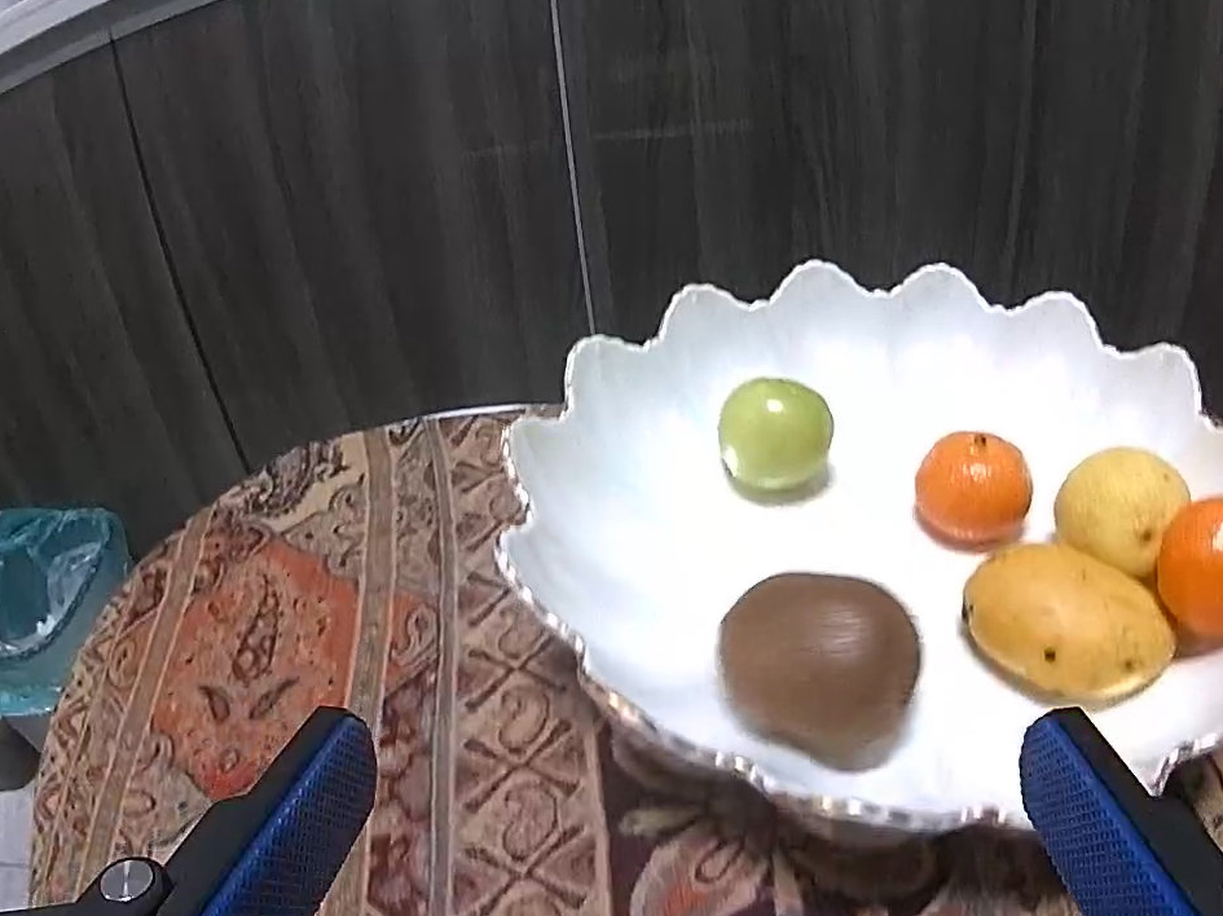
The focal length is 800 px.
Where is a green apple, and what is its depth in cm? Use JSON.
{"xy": [775, 435], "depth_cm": 31.2}
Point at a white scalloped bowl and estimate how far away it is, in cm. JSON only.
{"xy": [637, 501], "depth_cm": 31.4}
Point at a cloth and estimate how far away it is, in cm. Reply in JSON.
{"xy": [474, 773], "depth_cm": 24.3}
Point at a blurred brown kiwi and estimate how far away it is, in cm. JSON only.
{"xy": [819, 687], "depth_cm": 21.3}
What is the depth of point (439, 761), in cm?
24.6
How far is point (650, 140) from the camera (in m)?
0.65
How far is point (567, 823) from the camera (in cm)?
22.8
